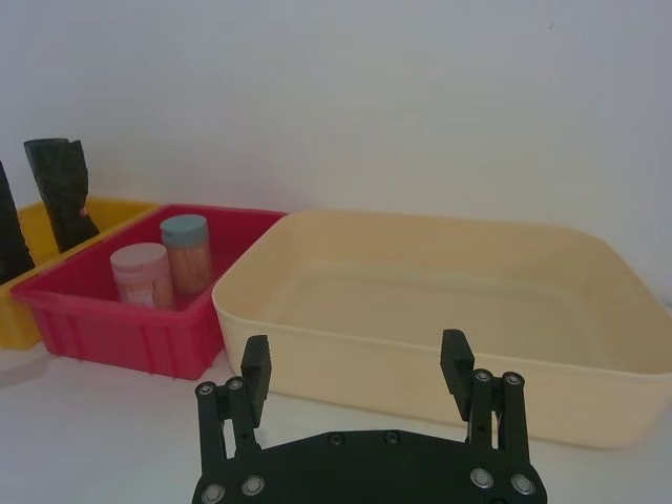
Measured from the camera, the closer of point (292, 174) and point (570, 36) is point (570, 36).
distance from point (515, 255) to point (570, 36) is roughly 23.4 centimeters
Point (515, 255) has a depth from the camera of 48.8 centimeters.
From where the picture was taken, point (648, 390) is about 25.3 centimeters away.
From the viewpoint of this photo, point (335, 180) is 51.6 centimeters away.
